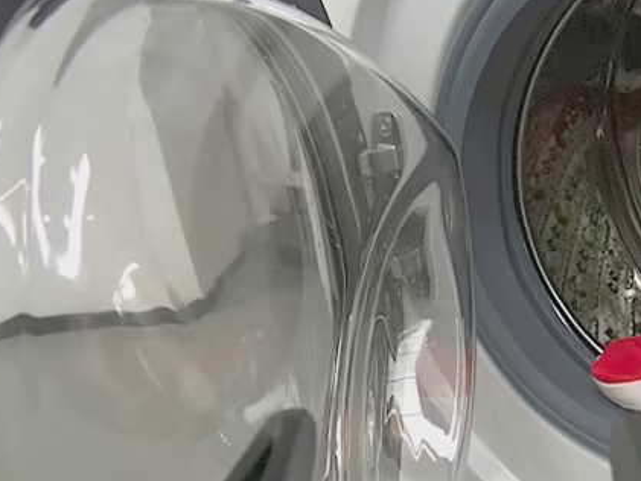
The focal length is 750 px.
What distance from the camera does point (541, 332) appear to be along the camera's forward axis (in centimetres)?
52.8

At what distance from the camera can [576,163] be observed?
0.77 metres

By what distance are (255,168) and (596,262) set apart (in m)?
0.56

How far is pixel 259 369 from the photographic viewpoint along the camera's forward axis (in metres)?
0.27

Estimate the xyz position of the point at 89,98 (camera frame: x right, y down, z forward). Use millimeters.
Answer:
(-68, -41, 245)

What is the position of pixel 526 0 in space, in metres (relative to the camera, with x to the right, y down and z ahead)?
(0.115, -0.133, 0.430)

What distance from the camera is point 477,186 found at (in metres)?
0.52

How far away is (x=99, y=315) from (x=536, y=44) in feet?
1.22

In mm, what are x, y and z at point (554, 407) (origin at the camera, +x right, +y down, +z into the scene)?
(159, 113, 488)

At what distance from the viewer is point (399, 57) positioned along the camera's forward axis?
0.52 m

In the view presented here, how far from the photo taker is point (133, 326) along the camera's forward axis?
23.7 cm

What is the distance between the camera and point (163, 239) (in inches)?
9.71

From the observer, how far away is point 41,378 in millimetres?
222

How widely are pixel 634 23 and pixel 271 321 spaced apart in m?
0.62

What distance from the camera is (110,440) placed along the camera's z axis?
23.3 cm
